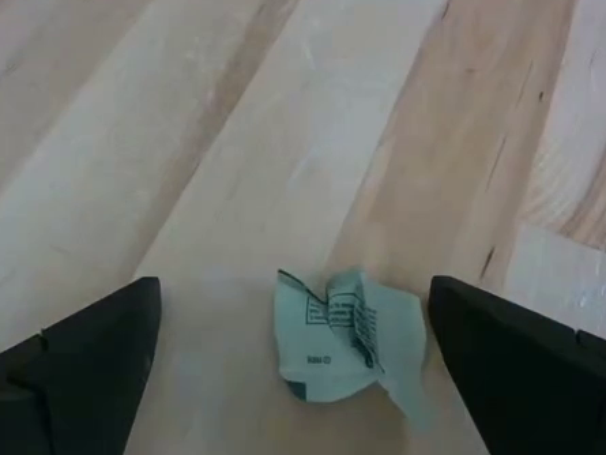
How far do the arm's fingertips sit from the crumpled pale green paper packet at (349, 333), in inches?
0.6in
